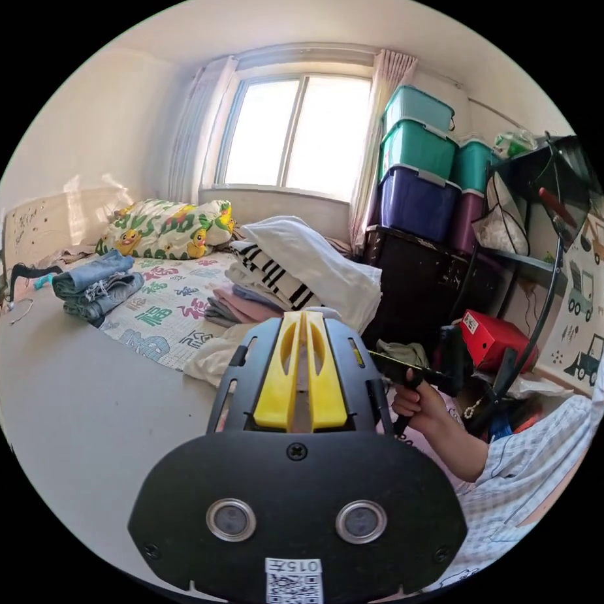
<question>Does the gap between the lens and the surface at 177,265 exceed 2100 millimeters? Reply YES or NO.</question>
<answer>NO</answer>
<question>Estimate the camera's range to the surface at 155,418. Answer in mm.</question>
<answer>It's roughly 221 millimeters from the lens.</answer>
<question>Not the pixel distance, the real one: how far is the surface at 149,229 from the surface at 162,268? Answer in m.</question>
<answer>About 0.547 meters, straight-line.</answer>
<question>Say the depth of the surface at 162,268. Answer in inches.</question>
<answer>It's 36.7 inches away.</answer>
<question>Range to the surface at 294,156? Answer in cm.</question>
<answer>I'd estimate 173.8 centimeters.</answer>
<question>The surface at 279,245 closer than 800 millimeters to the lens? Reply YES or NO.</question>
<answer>YES</answer>
